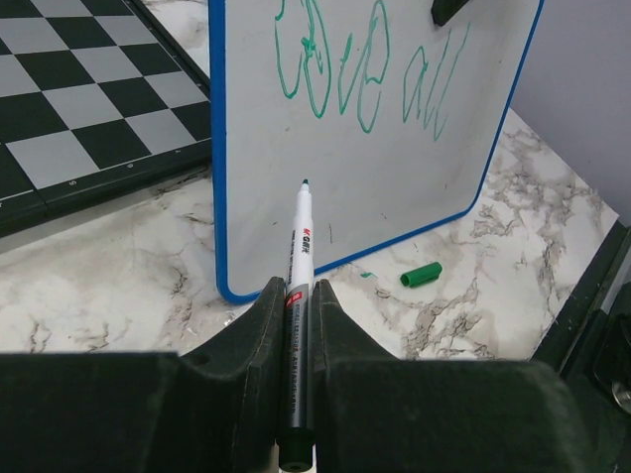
Checking the spot at pixel (95, 84) against the spot at pixel (503, 230), the one with less depth is the spot at pixel (95, 84).
Of the spot at pixel (297, 290) and the spot at pixel (109, 170), the one sitting further away is the spot at pixel (109, 170).
The z-distance from the camera to the spot at pixel (12, 304) is 0.20 metres.
Relative to the camera, the spot at pixel (169, 407) sits at a depth of 0.03 metres.
The distance from the camera to the spot at pixel (51, 36) comes out to 0.28 metres.
The straight-line distance between the spot at pixel (503, 230) and the spot at pixel (95, 84) is 0.41 metres.
Measured point to point, the spot at pixel (297, 290) and the spot at pixel (12, 304) are 0.17 metres apart.
The spot at pixel (51, 36) and the spot at pixel (109, 170) are 0.13 metres apart.
